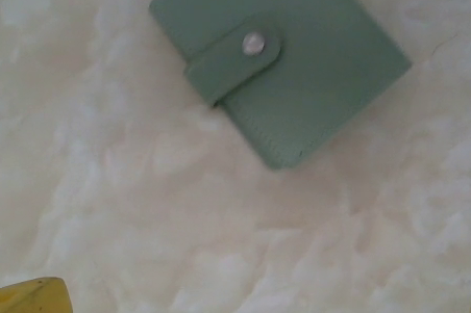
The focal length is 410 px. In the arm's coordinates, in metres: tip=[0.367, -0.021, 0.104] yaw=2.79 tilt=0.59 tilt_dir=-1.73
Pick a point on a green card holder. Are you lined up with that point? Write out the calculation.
Green card holder: at (281, 50)
Going straight down, the gripper lands at: (297, 245)
Gap right in the image ≈ -0.004 m
Gap up in the image ≈ 0.087 m
Image right, in the arm's axes = (cos(yaw), sin(yaw)) = (cos(2.79), sin(2.79)) = (-0.939, 0.344)
Image up, in the arm's axes = (-sin(yaw), cos(yaw)) = (-0.344, -0.939)
Move = gap right × image right + gap up × image up = -0.004 × (-0.939, 0.344) + 0.087 × (-0.344, -0.939) = (-0.026, -0.083) m
New position = tip + move = (0.367, -0.021) + (-0.026, -0.083) = (0.341, -0.104) m
Distance to move = √((-0.026)² + (-0.083)²) = 0.087 m
Lined up (within 0.02 m)? 0.087 ≥ 0.02, so no
